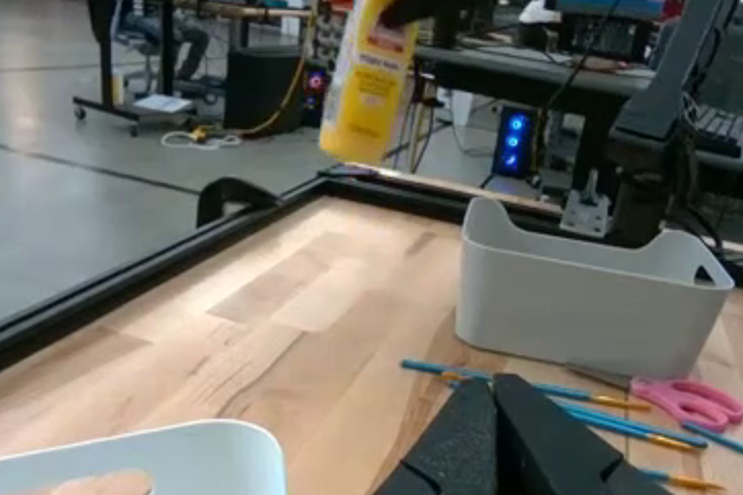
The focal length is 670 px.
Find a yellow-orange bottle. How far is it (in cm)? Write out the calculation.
Position in the image: (368, 58)
Edges: (343, 37), (413, 56)
Apparent span = √((413 − 343)² + (56 − 37)²) = 73 px
True span ≈ 5.1 cm
Depth = focal length × true span / apparent span = 670 × 5.1 / 73 = 46.8 cm
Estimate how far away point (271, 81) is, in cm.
473.5
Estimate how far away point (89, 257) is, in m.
2.577
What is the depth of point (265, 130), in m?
4.759
